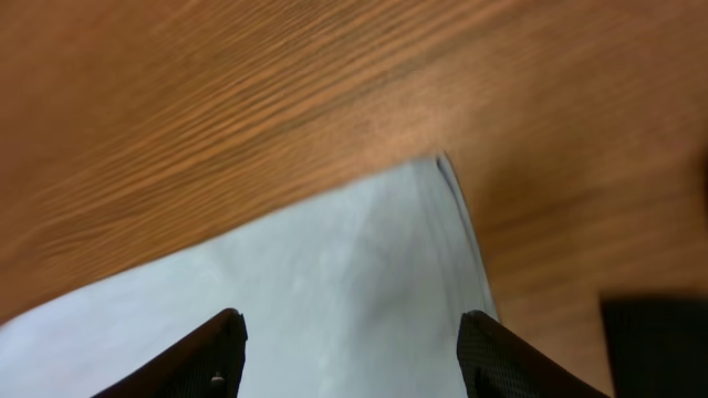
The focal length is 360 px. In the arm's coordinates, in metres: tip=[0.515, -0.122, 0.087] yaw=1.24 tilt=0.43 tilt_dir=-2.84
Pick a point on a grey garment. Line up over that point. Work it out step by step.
Grey garment: pixel (347, 274)
Where the gripper would land: (396, 255)
Offset right in the picture ≈ -0.026 m
Offset up in the picture ≈ -0.012 m
Picture right, in the arm's axes = (cos(yaw), sin(yaw)) = (cos(1.24), sin(1.24)) = (0.325, 0.946)
Picture up, in the arm's axes = (-sin(yaw), cos(yaw)) = (-0.946, 0.325)
Move = offset right × picture right + offset up × picture up = -0.026 × (0.325, 0.946) + (-0.012) × (-0.946, 0.325) = (0.003, -0.028) m
Goal = tip + move = (0.515, -0.122) + (0.003, -0.028) = (0.518, -0.150) m
Distance to move = √(0.003² + (-0.028)²) = 0.028 m
Lined up already (within 0.02 m)? 0.028 ≥ 0.02, so no
